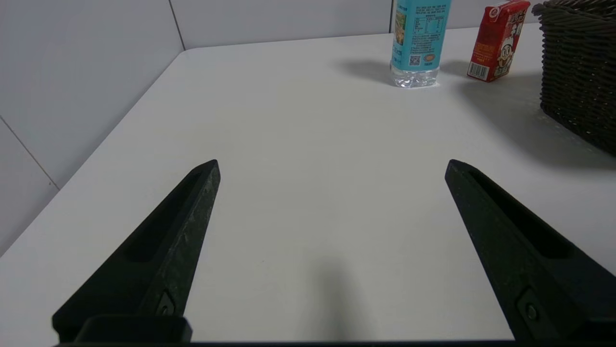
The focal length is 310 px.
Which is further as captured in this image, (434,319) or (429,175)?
(429,175)

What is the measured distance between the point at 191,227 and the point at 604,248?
0.30 metres

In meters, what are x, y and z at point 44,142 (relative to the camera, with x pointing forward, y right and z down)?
(0.320, -0.272, -0.030)

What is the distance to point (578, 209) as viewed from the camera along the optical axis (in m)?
0.26

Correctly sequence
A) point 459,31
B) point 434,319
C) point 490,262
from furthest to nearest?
1. point 459,31
2. point 434,319
3. point 490,262

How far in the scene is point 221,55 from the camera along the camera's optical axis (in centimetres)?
61.3

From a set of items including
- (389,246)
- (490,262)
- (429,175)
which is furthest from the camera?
(429,175)

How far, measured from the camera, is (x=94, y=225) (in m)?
0.29

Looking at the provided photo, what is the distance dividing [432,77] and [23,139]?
49.2cm

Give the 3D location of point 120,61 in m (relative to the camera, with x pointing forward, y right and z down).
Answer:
(0.445, -0.267, -0.158)

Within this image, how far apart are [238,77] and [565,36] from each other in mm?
433

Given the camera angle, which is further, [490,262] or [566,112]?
[566,112]

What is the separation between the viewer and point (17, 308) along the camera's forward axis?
0.23m

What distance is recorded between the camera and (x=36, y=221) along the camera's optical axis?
29.5cm

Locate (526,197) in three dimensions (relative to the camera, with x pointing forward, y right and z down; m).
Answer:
(0.278, 0.200, 0.024)

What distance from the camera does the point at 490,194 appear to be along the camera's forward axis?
4.25 inches

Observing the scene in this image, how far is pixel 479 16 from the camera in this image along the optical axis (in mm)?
631

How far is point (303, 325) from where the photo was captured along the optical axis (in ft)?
0.69

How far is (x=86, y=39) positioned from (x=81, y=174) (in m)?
0.17

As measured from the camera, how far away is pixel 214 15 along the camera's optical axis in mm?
628

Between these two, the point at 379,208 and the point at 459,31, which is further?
the point at 459,31

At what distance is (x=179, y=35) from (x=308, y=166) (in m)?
0.49

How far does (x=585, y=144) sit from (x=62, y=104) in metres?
0.57
